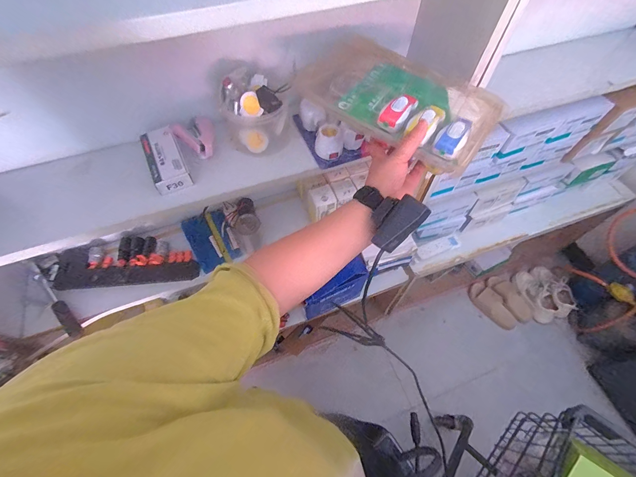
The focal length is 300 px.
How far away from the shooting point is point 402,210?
0.34 m

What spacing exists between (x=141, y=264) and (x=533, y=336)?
63.69 inches

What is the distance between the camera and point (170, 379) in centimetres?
19.2

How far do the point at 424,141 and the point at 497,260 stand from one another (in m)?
1.27

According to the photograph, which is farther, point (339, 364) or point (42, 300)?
point (339, 364)

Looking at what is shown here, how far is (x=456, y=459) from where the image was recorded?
95.9cm

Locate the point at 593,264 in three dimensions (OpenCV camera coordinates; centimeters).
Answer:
(124.7, 11.8, 134.2)

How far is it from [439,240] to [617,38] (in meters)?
0.73

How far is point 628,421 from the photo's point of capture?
111.8 centimetres

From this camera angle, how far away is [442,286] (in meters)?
1.42

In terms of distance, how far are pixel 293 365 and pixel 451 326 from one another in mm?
783

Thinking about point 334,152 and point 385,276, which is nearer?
point 334,152

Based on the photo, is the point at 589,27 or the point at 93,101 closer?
the point at 93,101

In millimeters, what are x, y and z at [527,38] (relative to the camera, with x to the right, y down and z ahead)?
(562, -536, 796)

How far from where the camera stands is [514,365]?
1.29 metres

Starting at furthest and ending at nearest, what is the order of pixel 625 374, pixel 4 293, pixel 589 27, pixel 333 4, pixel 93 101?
1. pixel 625 374
2. pixel 589 27
3. pixel 4 293
4. pixel 93 101
5. pixel 333 4

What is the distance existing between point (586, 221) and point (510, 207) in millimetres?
708

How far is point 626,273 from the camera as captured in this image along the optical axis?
3.961 feet

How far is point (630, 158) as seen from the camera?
109.2 centimetres

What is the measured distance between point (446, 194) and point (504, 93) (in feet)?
0.90

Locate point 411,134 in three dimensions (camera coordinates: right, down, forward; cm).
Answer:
(11.9, -13.2, 37.6)

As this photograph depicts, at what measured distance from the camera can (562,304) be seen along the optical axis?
140.7 cm

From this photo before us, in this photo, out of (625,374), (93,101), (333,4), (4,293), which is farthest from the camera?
(625,374)
